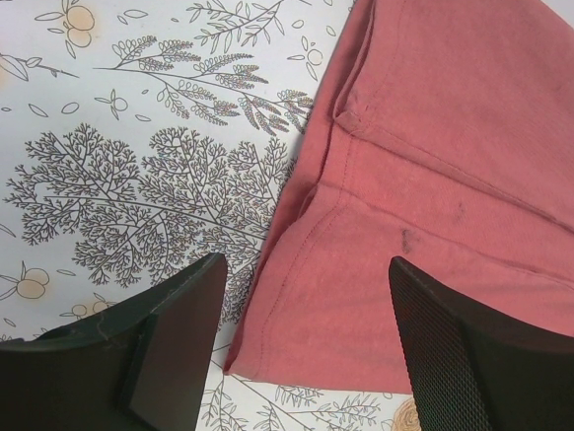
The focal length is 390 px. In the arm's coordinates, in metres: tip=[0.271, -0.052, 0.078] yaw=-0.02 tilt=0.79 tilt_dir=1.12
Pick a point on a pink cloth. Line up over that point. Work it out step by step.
Pink cloth: pixel (466, 152)
Going straight down, the gripper lands at: (260, 231)
Error right in the picture ≈ 0.132 m
Error up in the picture ≈ 0.042 m
Picture right, in the arm's axes = (cos(yaw), sin(yaw)) = (cos(-0.02), sin(-0.02)) = (1.000, -0.020)
Picture up, in the arm's axes = (-sin(yaw), cos(yaw)) = (0.020, 1.000)
Move = error right × picture right + error up × picture up = 0.132 × (1.000, -0.020) + 0.042 × (0.020, 1.000) = (0.133, 0.039) m
Goal = tip + move = (0.271, -0.052) + (0.133, 0.039) = (0.404, -0.013) m
Length of the move = √(0.133² + 0.039²) = 0.139 m
Lined up to begin with (within 0.02 m)? 0.139 ≥ 0.02, so no
